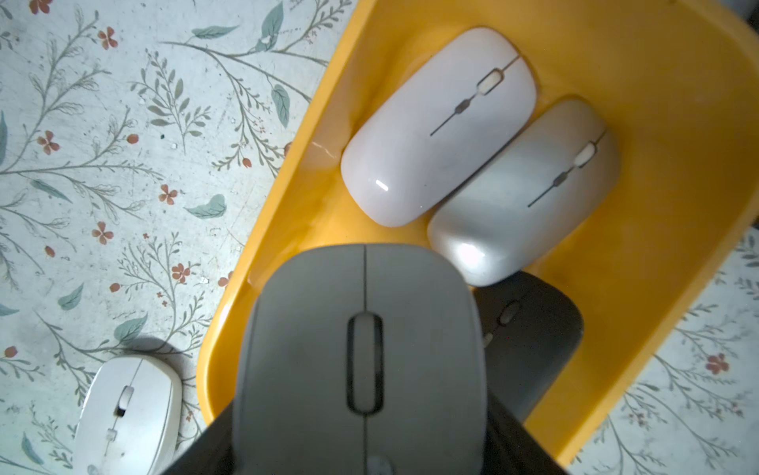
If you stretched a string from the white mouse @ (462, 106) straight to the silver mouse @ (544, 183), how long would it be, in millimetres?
About 55 millimetres, straight-line.

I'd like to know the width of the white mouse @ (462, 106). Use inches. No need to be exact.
Something like 2 inches.

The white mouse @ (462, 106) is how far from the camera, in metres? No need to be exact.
Roughly 0.13 metres from the viewpoint.

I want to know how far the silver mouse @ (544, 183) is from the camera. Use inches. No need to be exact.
5 inches from the camera.

